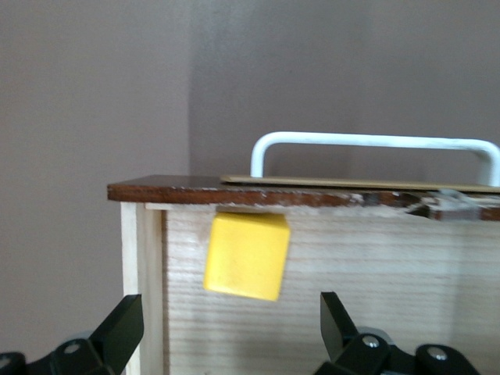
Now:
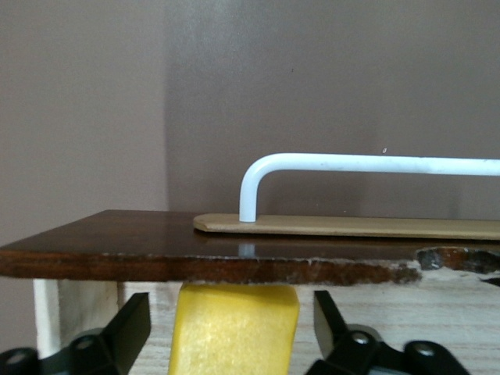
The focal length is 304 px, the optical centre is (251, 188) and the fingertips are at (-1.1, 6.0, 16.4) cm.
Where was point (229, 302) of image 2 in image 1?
[246, 223]
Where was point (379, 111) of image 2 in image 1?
[360, 104]
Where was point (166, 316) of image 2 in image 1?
[196, 251]
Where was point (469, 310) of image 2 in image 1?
[414, 249]
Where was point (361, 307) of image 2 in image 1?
[336, 246]
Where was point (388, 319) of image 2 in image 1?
[356, 255]
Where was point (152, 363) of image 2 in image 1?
[185, 286]
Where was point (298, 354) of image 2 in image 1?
[291, 280]
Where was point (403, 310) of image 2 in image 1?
[367, 248]
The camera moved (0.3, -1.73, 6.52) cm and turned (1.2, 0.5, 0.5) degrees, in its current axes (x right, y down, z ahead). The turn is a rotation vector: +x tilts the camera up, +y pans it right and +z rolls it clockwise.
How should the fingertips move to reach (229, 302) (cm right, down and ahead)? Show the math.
In image 1: (246, 223)
Lens distortion: small
Corrected for the turn = (246, 223) rotated by (-1.2, -0.5, -0.5) degrees = (244, 230)
Disparity in y = 230 - 302 = -72 px
Pixels from centre = 230 - 188 = 42 px
Depth = (focal length * move down - pixels from centre * move ahead) / disparity = (304 * (-1.73) - 42 * 6.52) / (-72) = (-525.92 - 273.84) / (-72) = -799.76 / (-72) = 11.1 cm
Right of the camera = (x - centre x) * depth / focal length = (229 - 251) * 11.1 / 304 = -0.8 cm
Down from the camera = (y - centre y) * depth / focal length = (302 - 188) * 11.1 / 304 = 4.2 cm
Offset = (right, down, depth) - fingertips = (-0.8, 4.2, 11.1) - (-1.1, 6.0, 16.4) = (0.3, -1.8, -5.3) cm
Would closing now pinch that exact spot? no
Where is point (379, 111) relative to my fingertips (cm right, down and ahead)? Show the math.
In image 1: (360, 104)
Lens distortion: small
Corrected for the turn = (360, 104) rotated by (-1.2, -0.5, -0.5) degrees = (356, 110)
Disparity in x = 356 - 379 = -23 px
Pixels from centre = 356 - 251 = 105 px
Depth = (focal length * move right - pixels from centre * move ahead) / disparity = (304 * 0.3 - 105 * 6.52) / (-23) = (91.2 - 684.6) / (-23) = -593.4 / (-23) = 25.8 cm
Right of the camera = (x - centre x) * depth / focal length = (379 - 251) * 25.8 / 304 = 10.9 cm
Down from the camera = (y - centre y) * depth / focal length = (111 - 188) * 25.8 / 304 = -6.5 cm
Offset = (right, down, depth) - fingertips = (10.9, -6.5, 25.8) - (-1.1, 6.0, 16.4) = (12.0, -12.5, 9.4) cm
Would closing now pinch that exact spot? no
